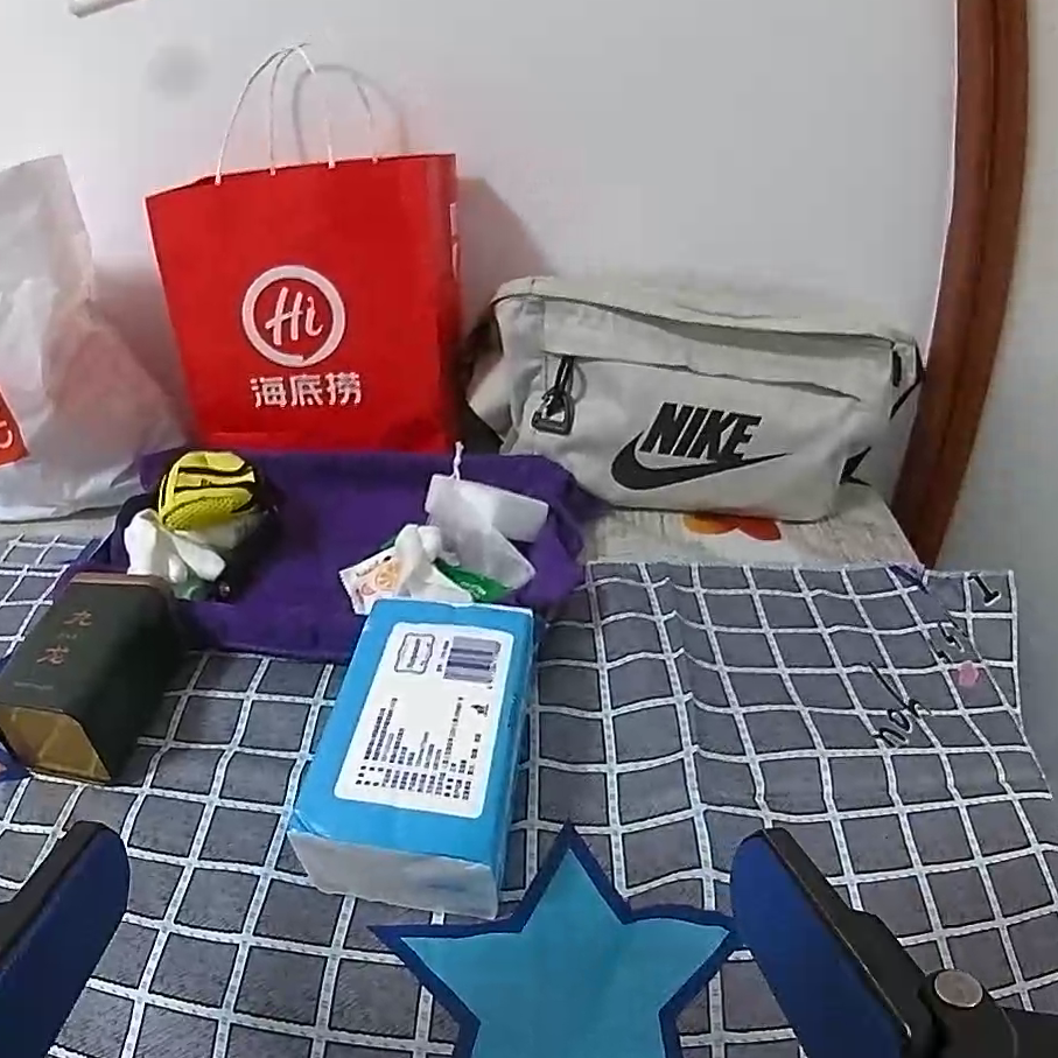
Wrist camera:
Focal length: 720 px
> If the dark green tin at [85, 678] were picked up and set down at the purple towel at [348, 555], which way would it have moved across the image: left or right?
right
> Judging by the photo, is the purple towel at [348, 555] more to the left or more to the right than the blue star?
left
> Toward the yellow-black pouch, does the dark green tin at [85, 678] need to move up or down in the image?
up
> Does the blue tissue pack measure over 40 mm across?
yep
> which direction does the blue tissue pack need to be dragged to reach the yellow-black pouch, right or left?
left
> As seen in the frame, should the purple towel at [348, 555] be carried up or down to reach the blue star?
down
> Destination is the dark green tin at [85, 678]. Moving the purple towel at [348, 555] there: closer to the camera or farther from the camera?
closer
